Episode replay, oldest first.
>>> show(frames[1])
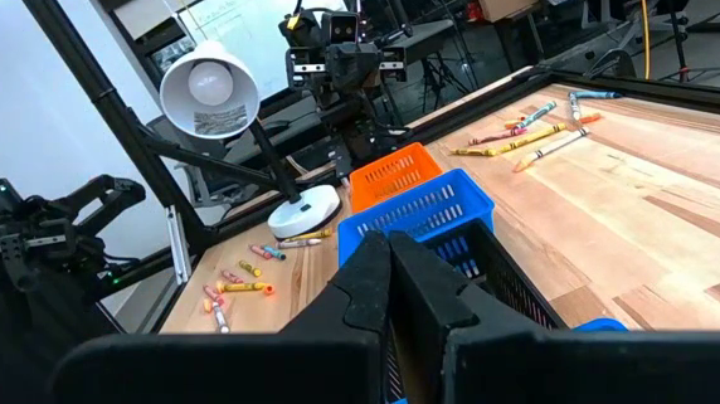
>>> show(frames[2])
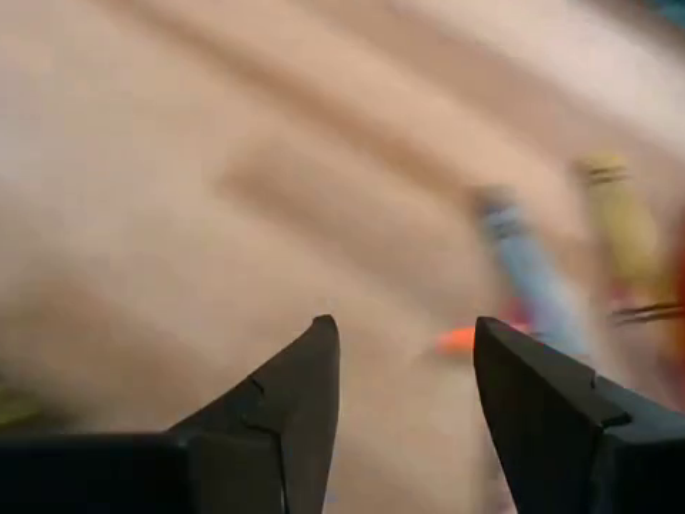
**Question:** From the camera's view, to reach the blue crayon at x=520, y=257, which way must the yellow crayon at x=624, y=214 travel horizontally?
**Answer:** left

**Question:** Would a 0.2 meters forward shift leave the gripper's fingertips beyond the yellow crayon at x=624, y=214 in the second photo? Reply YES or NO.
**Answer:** YES

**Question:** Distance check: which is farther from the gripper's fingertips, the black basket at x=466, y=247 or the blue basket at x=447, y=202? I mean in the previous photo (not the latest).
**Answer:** blue basket

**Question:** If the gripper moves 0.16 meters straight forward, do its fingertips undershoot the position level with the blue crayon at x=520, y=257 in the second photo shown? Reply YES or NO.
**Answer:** NO

